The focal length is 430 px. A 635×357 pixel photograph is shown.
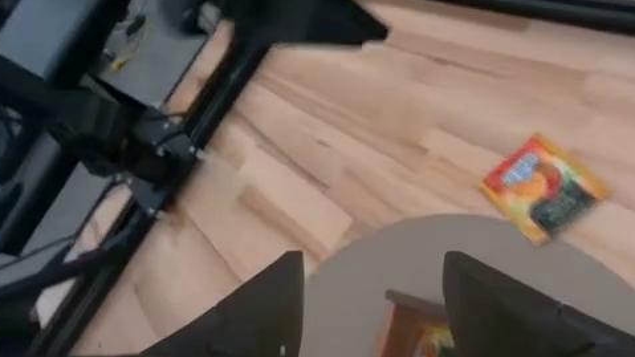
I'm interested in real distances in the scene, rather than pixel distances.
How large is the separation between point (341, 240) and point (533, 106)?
0.217 m

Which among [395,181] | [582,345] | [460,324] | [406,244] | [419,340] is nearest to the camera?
[582,345]

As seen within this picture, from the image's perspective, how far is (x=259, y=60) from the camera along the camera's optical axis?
2.148 ft

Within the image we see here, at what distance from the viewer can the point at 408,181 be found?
1.356ft

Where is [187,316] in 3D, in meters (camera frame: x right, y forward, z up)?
(-0.159, 0.528, -0.170)

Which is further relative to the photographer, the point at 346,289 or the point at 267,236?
the point at 267,236

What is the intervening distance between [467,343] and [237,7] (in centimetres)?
22.7

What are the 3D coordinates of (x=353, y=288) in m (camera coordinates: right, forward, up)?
(0.034, 0.402, -0.104)

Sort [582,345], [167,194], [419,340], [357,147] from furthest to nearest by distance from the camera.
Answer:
[167,194], [357,147], [419,340], [582,345]

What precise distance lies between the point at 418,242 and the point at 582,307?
0.452ft

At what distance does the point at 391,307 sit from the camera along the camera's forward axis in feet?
1.039

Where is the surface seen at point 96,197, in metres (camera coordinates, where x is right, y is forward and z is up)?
(-0.407, 0.806, -0.035)

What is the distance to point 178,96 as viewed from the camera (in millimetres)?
766

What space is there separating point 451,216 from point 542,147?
3.67 inches

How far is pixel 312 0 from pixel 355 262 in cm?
24.5

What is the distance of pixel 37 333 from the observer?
0.708 m

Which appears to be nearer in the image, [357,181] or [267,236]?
[357,181]

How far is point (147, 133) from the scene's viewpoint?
650mm

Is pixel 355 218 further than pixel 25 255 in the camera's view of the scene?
No

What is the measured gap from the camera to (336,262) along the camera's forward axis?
426mm

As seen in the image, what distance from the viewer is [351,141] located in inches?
18.87

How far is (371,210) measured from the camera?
0.426 meters

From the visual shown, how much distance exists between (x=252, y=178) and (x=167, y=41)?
8.834 ft
